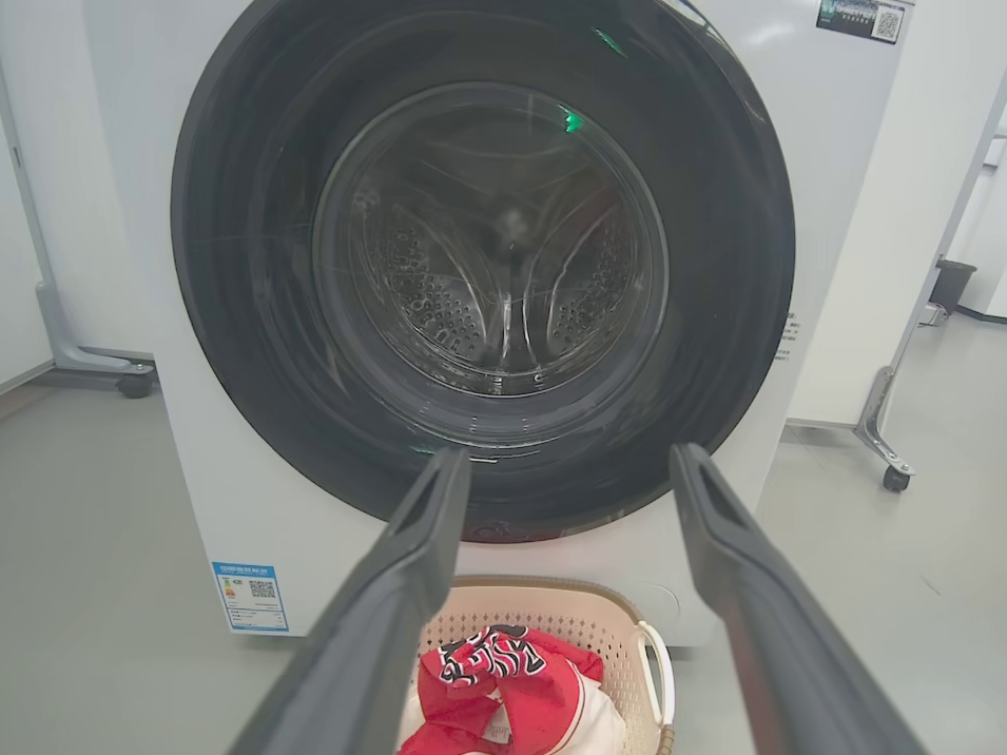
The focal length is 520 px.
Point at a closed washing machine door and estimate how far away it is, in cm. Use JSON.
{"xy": [232, 264], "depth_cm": 38.2}
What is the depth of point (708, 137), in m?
0.355
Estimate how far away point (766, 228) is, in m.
0.373
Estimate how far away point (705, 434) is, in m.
0.446
